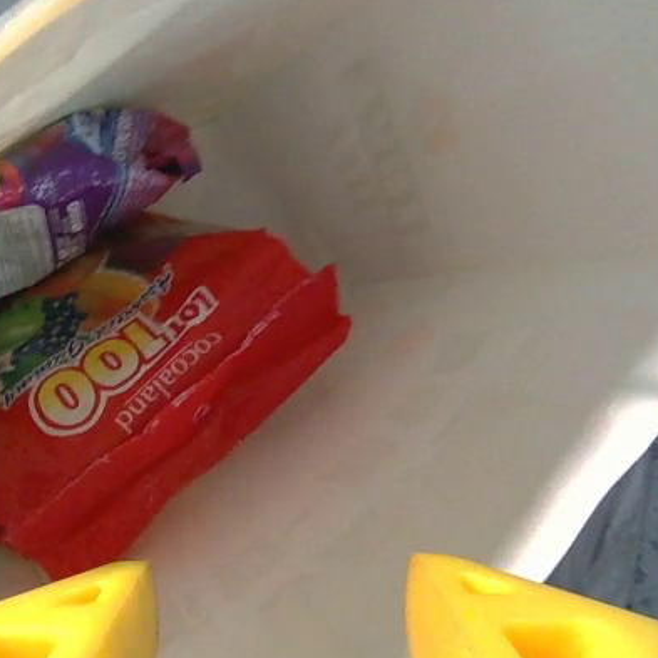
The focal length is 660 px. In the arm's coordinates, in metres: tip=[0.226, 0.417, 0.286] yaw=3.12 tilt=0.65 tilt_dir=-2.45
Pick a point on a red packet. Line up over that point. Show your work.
Red packet: pixel (139, 392)
Where the gripper would land: (71, 442)
Gap right in the picture ≈ 0.021 m
Gap up in the picture ≈ 0.014 m
Picture right, in the arm's axes = (cos(yaw), sin(yaw)) = (cos(3.12), sin(3.12)) = (-1.000, 0.022)
Picture up, in the arm's axes = (-sin(yaw), cos(yaw)) = (-0.022, -1.000)
Move = gap right × picture right + gap up × picture up = 0.021 × (-1.000, 0.022) + 0.014 × (-0.022, -1.000) = (-0.021, -0.014) m
Goal = tip + move = (0.226, 0.417) + (-0.021, -0.014) = (0.205, 0.403) m
Length of the move = √((-0.021)² + (-0.014)²) = 0.025 m
Already lined up (within 0.02 m)? 0.025 ≥ 0.02, so no
